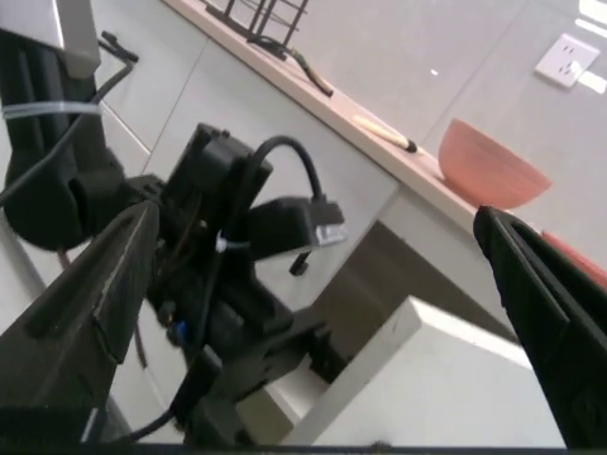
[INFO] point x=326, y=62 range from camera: 117.5 cm
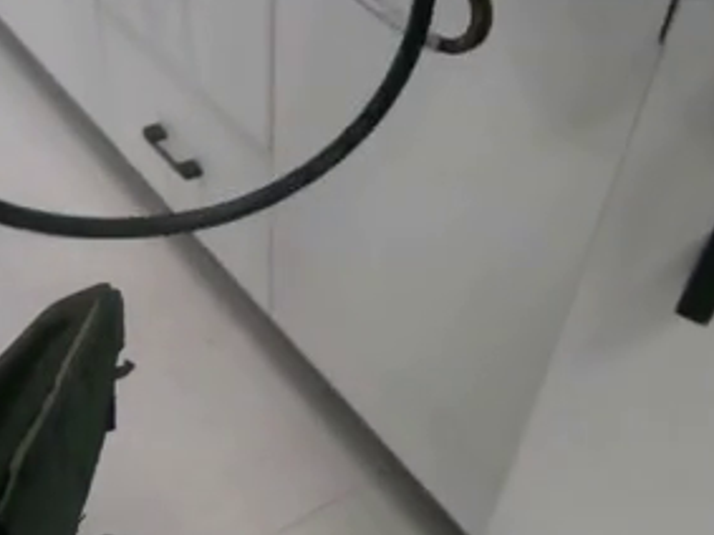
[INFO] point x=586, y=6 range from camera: 42.8 cm
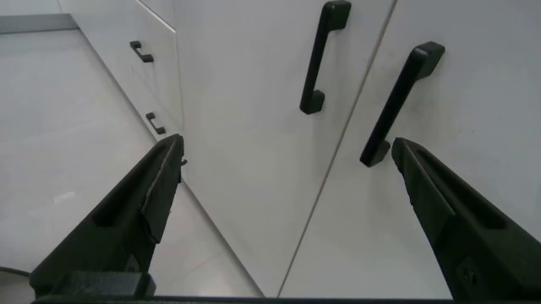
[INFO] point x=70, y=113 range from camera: 111.7 cm
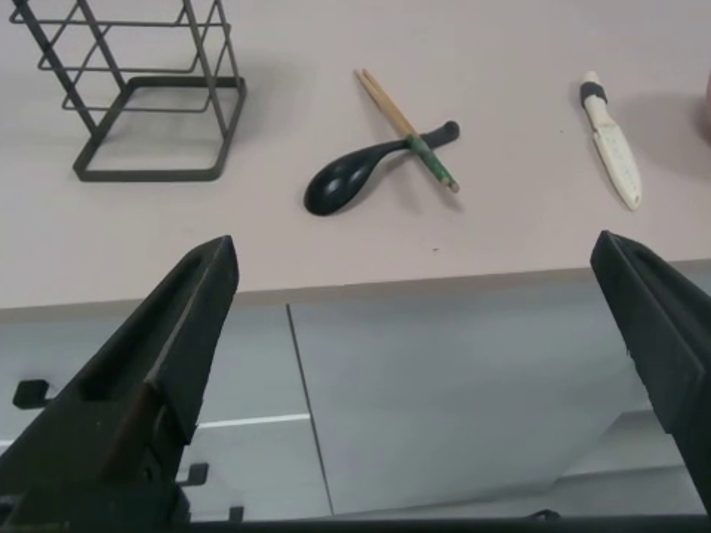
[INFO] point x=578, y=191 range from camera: 38.8 cm
